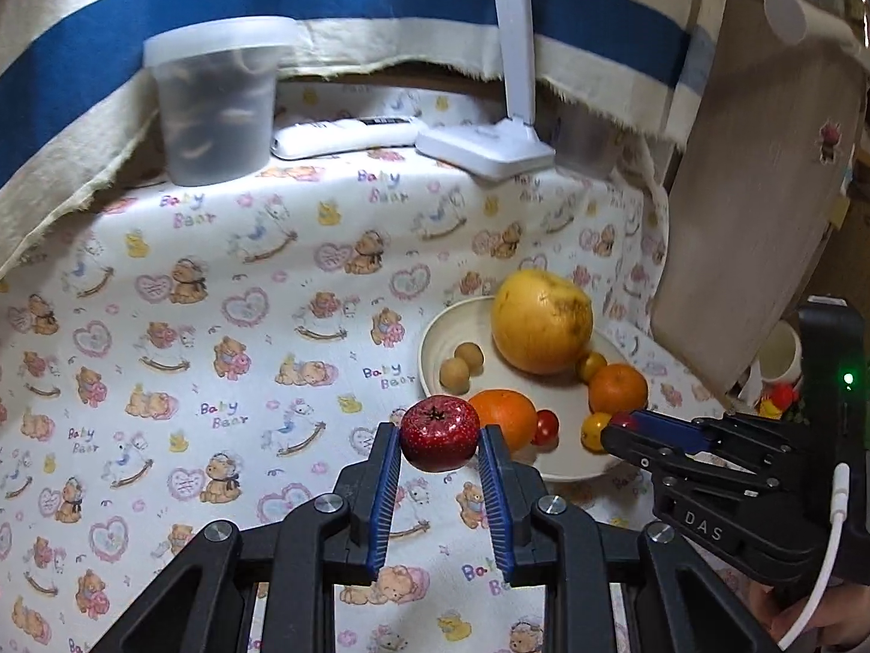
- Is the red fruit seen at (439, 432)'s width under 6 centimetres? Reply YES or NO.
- YES
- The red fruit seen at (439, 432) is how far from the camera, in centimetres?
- It's roughly 11.5 centimetres from the lens.
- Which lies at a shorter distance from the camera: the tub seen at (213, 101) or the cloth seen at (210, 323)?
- The tub is closer to the camera.
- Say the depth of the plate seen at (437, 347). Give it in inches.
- Approximately 11.8 inches.
